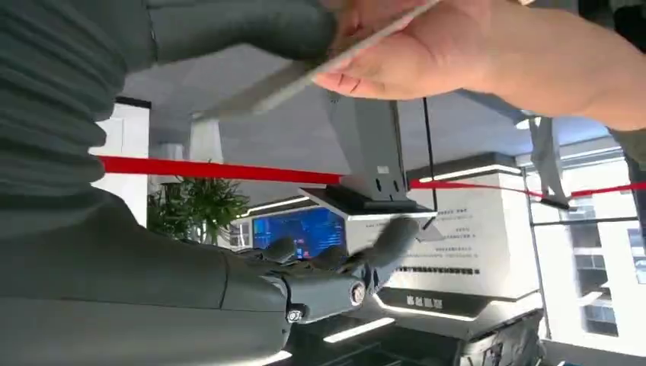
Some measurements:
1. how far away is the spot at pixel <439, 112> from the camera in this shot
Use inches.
The camera is 126.6 in from the spot at pixel <439, 112>.
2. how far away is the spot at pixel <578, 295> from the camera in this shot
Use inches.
The camera is 208.6 in from the spot at pixel <578, 295>.
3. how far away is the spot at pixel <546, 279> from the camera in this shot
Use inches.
The camera is 217.9 in from the spot at pixel <546, 279>.
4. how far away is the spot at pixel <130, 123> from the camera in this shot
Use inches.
The camera is 95.4 in from the spot at pixel <130, 123>.
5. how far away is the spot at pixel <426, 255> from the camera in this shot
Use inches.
The camera is 224.9 in from the spot at pixel <426, 255>.
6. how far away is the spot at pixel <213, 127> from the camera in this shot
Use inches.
The camera is 111.3 in from the spot at pixel <213, 127>.
